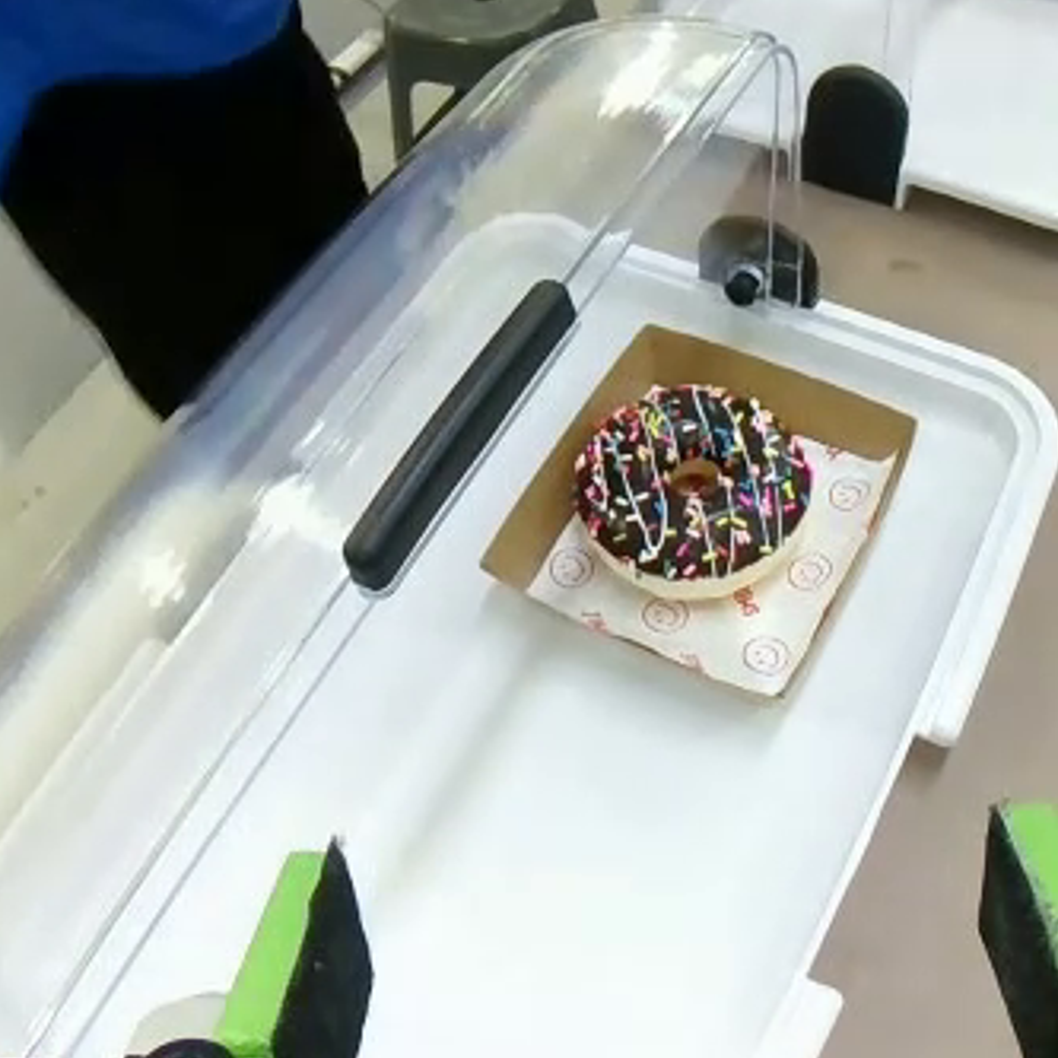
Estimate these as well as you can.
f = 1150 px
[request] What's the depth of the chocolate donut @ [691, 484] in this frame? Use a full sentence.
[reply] The estimated depth of the chocolate donut @ [691, 484] from the camera is 44.7 centimeters.
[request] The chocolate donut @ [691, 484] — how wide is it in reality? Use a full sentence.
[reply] The breadth of the chocolate donut @ [691, 484] is about 8.7 centimeters.
